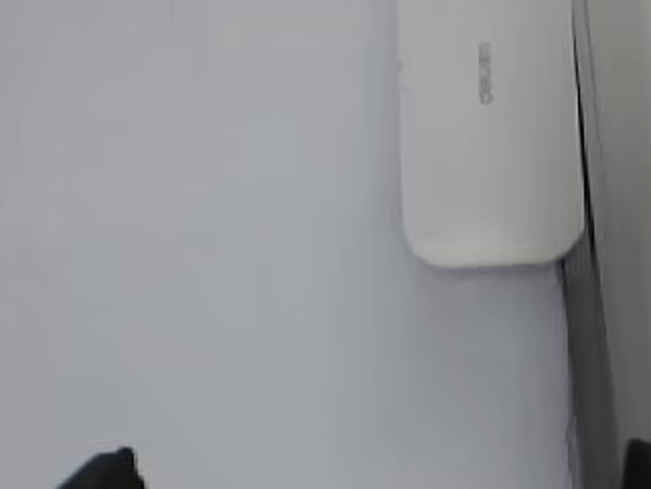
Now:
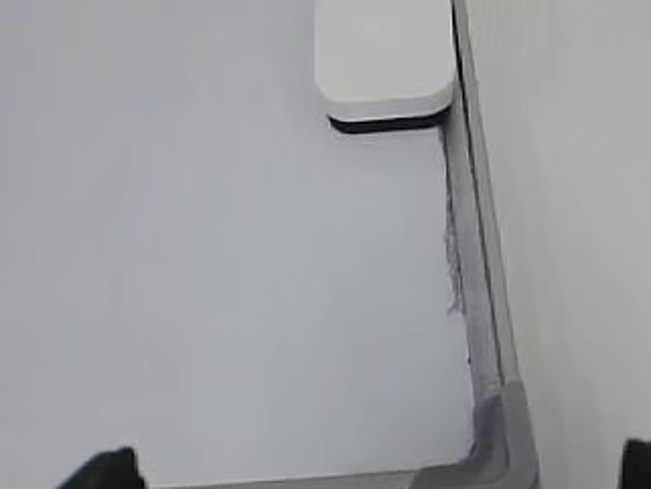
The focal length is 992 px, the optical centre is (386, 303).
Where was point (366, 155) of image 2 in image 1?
[465, 307]
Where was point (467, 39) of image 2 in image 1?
[593, 127]
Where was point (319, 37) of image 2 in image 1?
[411, 148]
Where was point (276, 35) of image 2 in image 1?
[357, 113]
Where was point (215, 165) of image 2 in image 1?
[299, 317]
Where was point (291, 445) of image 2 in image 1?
out of view
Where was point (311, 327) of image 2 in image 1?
out of view
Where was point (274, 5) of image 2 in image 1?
[352, 61]
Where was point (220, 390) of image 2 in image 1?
out of view
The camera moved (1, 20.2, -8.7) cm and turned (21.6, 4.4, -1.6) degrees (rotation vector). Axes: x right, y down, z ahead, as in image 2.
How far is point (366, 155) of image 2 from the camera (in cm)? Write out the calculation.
Same point in image 1: (465, 307)
Lens distortion: small
Without the rotation = (465, 307) rotated by (-21.6, -4.4, 1.6) degrees = (385, 701)
Disparity in y = 701 - 155 = 546 px
Pixels from centre = 701 - 303 = 398 px
Depth = (focal length · move down - pixels from centre · move ahead) / disparity = (992 · 20.2 - 398 · (-8.7)) / 546 = (20038.4 - (-3462.6)) / 546 = 23501 / 546 = 43.0 cm
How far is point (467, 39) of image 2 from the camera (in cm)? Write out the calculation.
Same point in image 1: (593, 127)
Lens distortion: small
Without the rotation = (593, 127) rotated by (-21.6, -4.4, 1.6) degrees = (514, 510)
Disparity in y = 510 - 39 = 471 px
Pixels from centre = 510 - 303 = 207 px
Depth = (focal length · move down - pixels from centre · move ahead) / disparity = (992 · 20.2 - 207 · (-8.7)) / 471 = (20038.4 - (-1800.9)) / 471 = 21839.3 / 471 = 46.4 cm
